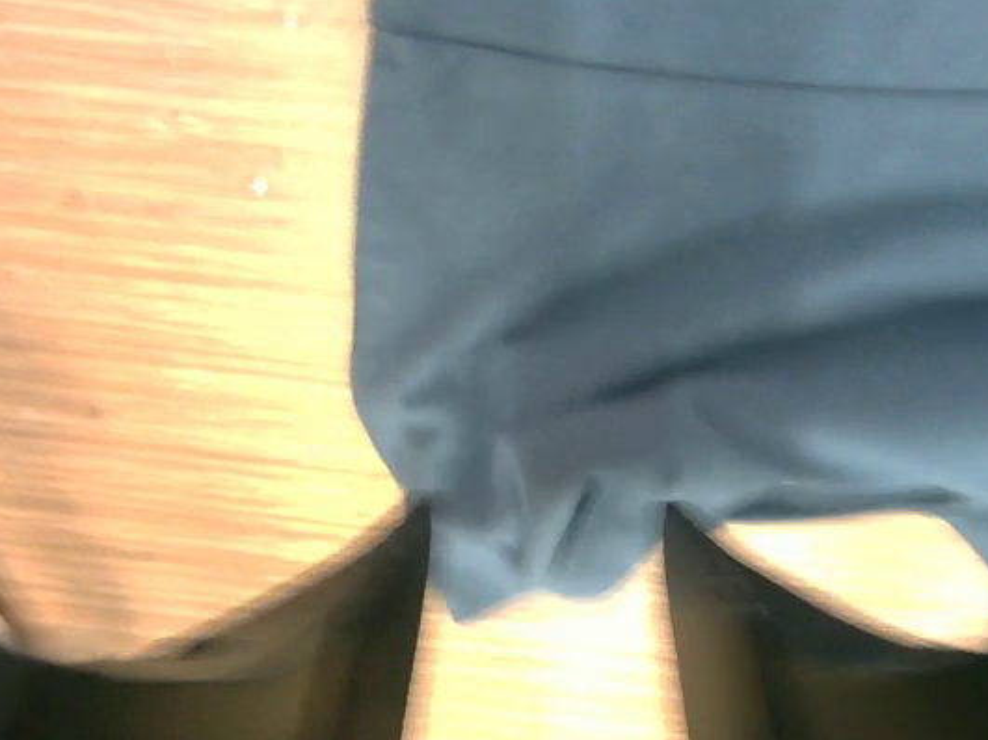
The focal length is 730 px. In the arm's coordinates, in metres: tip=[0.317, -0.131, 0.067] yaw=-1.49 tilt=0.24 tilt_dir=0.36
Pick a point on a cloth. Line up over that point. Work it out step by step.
Cloth: pixel (728, 242)
Spot straight below the gripper: (564, 378)
Offset right in the picture: about 0.037 m
Offset up in the picture: about 0.037 m
Picture right, in the arm's axes = (cos(yaw), sin(yaw)) = (cos(-1.49), sin(-1.49)) = (0.081, -0.997)
Picture up, in the arm's axes = (-sin(yaw), cos(yaw)) = (0.997, 0.081)
Move = offset right * picture right + offset up * picture up = 0.037 * (0.081, -0.997) + 0.037 * (0.997, 0.081) = (0.040, -0.034) m
New position = tip + move = (0.317, -0.131) + (0.040, -0.034) = (0.357, -0.165) m
Length of the move = sqrt(0.040^2 + (-0.034)^2) = 0.052 m
Lined up before moving (within 0.02 m)? 0.052 >= 0.02, so no
